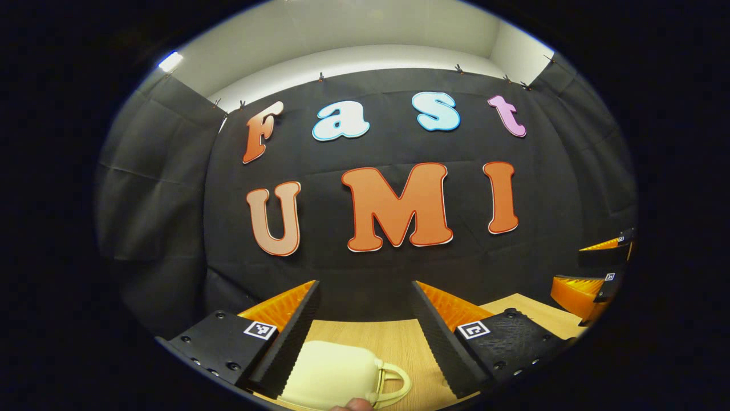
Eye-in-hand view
Relative to the camera, the spot at (252, 187) sits at a depth of 71 cm.
Between the spot at (450, 208) and the spot at (262, 180), the lens is nearest to the spot at (450, 208).
The picture puts the spot at (319, 129) at a depth of 67 cm.
The distance of the spot at (450, 208) from the spot at (374, 327) is about 62 cm.
Looking through the camera, the spot at (374, 327) is about 61 cm away.
